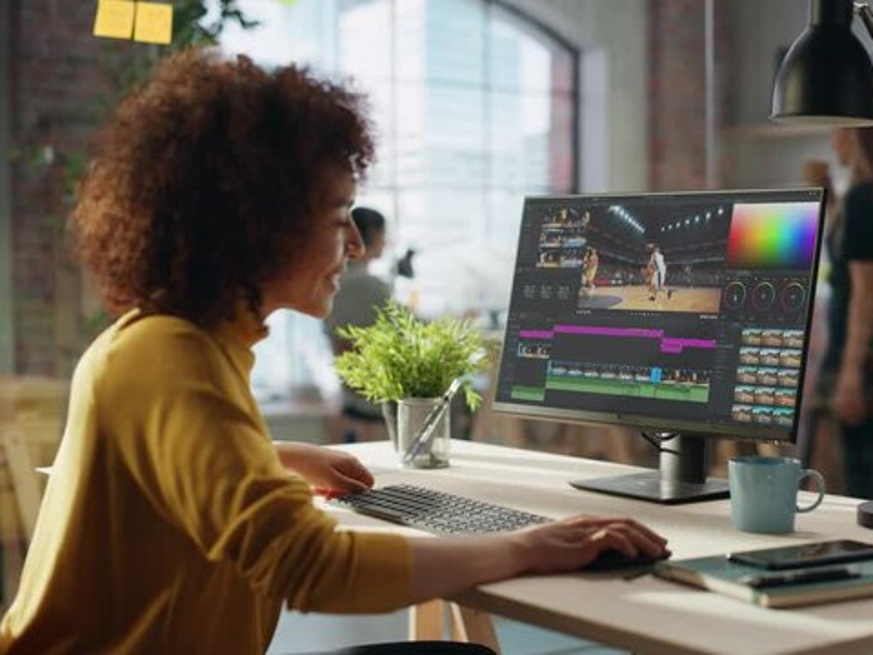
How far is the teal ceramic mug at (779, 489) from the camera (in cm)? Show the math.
Edges: (729, 493), (826, 493)
Physical size ≈ 12.5 cm
Size in the image = 826 - 729 = 97 px
Focal length ≈ 1560 px
Distance = focal length × physical size / size in the image = 1560 × 12.5 / 97 = 201.0 cm
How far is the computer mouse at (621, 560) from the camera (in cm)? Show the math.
Edges: (583, 569), (670, 552)
Physical size ≈ 10.2 cm
Size in the image = √((670 - 583)² + (569 - 552)²) = 89 px
Distance = focal length × physical size / size in the image = 1560 × 10.2 / 89 = 178.8 cm
